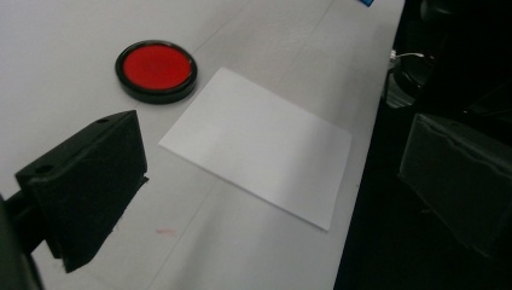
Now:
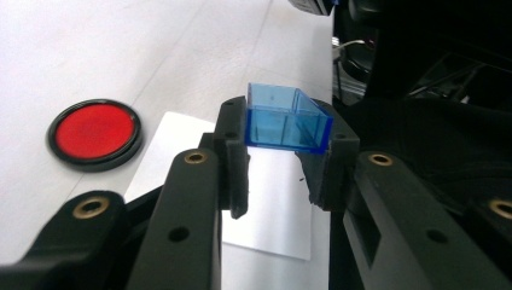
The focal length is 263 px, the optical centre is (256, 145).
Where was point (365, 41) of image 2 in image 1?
[424, 55]
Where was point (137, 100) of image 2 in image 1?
[197, 51]
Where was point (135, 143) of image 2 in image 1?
[189, 86]
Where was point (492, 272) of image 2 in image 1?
on the gripper
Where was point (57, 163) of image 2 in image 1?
[119, 87]
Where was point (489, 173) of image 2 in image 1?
out of view
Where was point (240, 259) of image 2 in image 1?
[262, 211]
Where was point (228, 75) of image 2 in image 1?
[284, 48]
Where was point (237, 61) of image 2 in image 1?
[295, 37]
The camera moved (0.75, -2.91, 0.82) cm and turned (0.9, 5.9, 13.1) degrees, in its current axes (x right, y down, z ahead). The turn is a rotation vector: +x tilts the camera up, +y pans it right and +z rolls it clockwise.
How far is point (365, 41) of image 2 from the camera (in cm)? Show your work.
Same point in image 1: (424, 55)
Lens distortion: small
Without the rotation = (424, 55) rotated by (-0.9, -5.9, -13.1) degrees = (365, 34)
Disparity in y = 34 - 41 = -7 px, too small to triangulate
Depth by eye ~ 84.2 cm
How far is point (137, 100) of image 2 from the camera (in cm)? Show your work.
Same point in image 1: (197, 51)
Lens distortion: small
Without the rotation = (197, 51) rotated by (-0.9, -5.9, -13.1) degrees = (148, 72)
Disparity in y = 72 - 100 = -28 px
Pixels from centre = 72 - 145 = -73 px
Depth = (focal length * move down - pixels from centre * move ahead) / disparity = (263 * (-2.91) - (-73) * 0.82) / (-28) = (-765.33 - (-59.86)) / (-28) = -705.47 / (-28) = 25.2 cm
